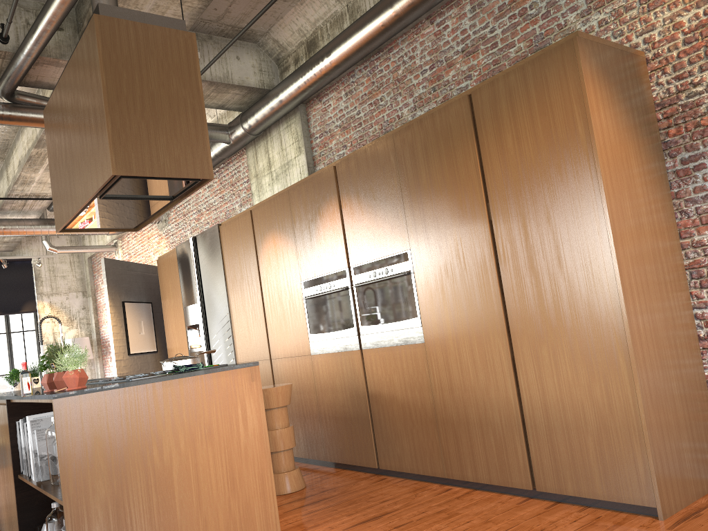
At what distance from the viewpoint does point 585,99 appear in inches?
150

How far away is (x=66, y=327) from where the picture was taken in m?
16.1

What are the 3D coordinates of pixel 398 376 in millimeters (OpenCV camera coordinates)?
(394, 805, 5410)

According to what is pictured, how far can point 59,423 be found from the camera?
3279mm

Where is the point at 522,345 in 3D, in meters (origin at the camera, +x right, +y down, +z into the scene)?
(1.19, 0.42, 4.33)

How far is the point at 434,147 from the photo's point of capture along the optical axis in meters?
4.88

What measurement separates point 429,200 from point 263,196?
166 inches

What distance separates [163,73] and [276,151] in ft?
14.3

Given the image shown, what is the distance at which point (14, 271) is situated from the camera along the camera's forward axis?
1558 cm

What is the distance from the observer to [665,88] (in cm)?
432

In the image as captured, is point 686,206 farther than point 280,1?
No

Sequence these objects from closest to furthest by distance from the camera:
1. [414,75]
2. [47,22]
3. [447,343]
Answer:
[447,343]
[47,22]
[414,75]

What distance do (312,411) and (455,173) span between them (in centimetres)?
312

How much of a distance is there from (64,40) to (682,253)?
20.7ft

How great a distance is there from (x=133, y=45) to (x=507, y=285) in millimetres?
2982

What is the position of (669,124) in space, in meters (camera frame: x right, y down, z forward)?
(2.21, -1.13, 4.30)

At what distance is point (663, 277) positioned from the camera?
4044 millimetres

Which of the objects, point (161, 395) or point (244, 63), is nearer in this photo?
point (161, 395)

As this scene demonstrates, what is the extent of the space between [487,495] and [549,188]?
91.3 inches

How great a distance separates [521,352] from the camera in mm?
4338

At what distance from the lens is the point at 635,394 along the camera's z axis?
3.69m

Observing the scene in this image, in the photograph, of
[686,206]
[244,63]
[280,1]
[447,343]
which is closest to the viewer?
[686,206]
